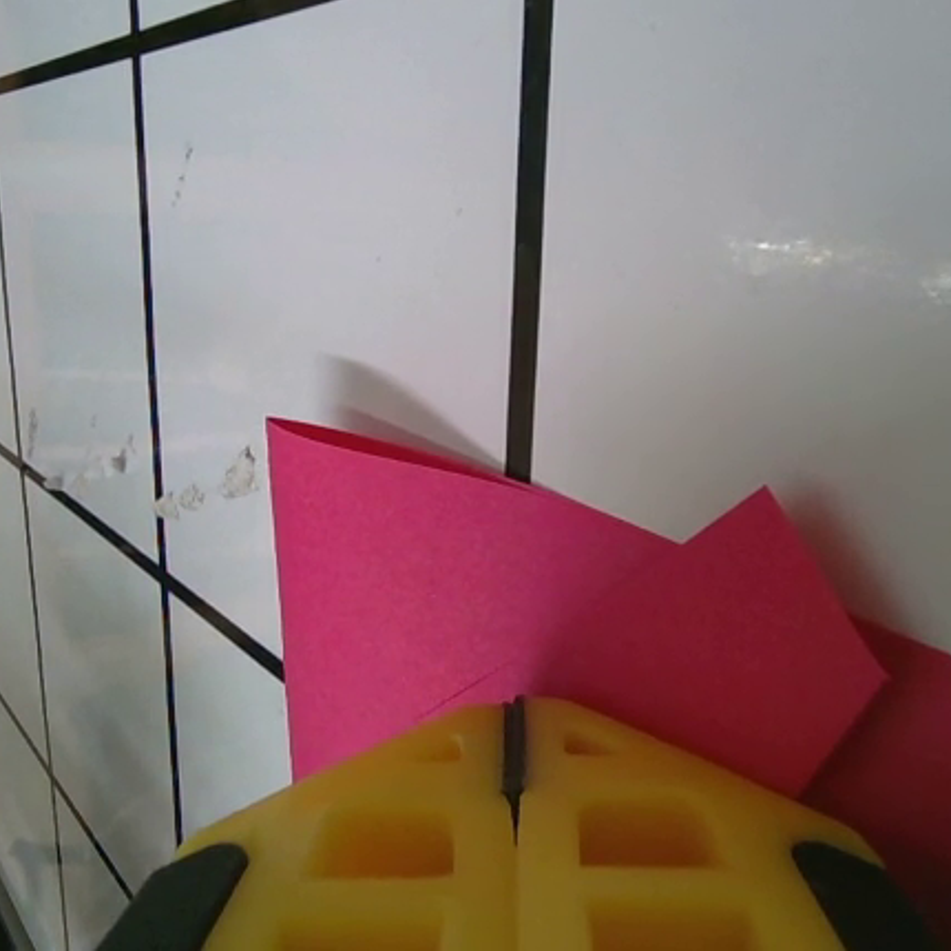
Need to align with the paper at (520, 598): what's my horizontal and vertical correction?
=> 0.0 centimeters to the right, 1.4 centimeters up.
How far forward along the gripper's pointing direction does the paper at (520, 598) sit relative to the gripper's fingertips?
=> 0.8 centimeters.
